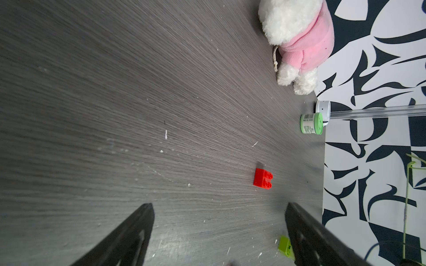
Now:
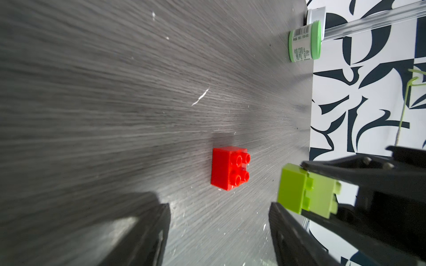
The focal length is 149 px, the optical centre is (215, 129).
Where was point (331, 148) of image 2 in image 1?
[344, 213]
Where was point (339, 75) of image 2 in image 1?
[348, 148]
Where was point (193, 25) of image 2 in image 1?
[255, 118]
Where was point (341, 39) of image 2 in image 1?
[348, 121]
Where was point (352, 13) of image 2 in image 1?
[354, 104]
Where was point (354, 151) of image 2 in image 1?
[366, 221]
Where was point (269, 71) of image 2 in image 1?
[285, 137]
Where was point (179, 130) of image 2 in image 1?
[246, 154]
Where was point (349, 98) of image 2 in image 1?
[358, 169]
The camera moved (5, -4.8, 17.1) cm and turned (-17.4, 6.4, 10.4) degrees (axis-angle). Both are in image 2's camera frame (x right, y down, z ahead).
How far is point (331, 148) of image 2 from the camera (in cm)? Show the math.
In image 1: (344, 213)
Lens distortion: small, but non-square pixels can throw off triangulation
Depth by eye ~ 62.0 cm
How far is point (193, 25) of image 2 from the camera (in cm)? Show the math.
In image 1: (255, 118)
Lens distortion: small, but non-square pixels can throw off triangulation
Depth by eye ~ 10.8 cm
